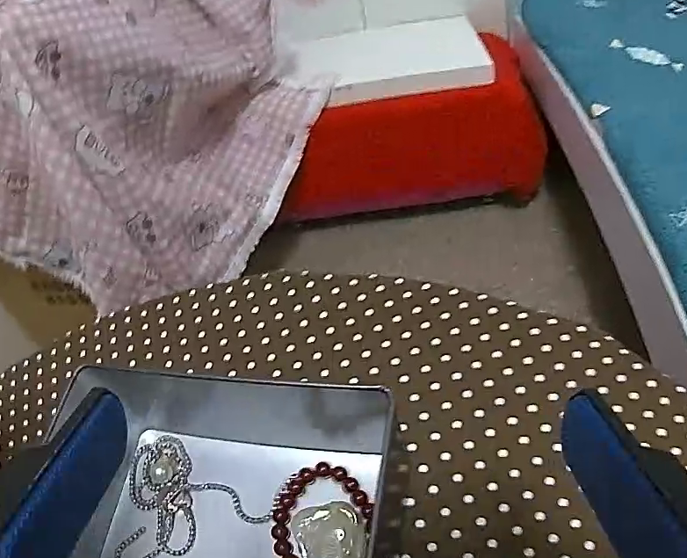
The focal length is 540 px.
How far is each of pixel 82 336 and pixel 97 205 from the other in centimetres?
47.0

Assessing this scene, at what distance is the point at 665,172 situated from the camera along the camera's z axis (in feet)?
2.33

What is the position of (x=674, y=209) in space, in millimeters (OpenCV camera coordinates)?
(469, -91, 662)

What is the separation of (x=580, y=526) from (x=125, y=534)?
8.33 inches

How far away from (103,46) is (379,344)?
69.3cm

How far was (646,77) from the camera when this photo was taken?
2.870 feet

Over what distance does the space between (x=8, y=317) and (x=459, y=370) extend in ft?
3.76

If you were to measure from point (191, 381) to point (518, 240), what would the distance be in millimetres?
1148

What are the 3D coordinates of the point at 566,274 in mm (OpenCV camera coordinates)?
(502, -5, 1155)

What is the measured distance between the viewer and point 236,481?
0.803ft

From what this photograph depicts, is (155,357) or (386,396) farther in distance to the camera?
(155,357)

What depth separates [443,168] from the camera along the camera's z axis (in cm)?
121.3

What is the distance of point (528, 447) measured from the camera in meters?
0.23

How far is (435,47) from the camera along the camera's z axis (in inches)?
46.04

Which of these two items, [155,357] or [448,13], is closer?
[155,357]

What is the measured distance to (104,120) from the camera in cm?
74.7

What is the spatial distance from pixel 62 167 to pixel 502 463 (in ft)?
2.27

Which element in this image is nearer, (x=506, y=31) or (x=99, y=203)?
(x=99, y=203)

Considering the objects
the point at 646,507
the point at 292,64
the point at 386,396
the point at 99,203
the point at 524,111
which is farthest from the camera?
the point at 292,64

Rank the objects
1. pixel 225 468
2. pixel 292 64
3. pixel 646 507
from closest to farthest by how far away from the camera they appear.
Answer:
1. pixel 646 507
2. pixel 225 468
3. pixel 292 64

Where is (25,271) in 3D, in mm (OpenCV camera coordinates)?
(-622, -6, 935)

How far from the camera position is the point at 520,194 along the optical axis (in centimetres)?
128.5

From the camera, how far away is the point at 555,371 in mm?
253
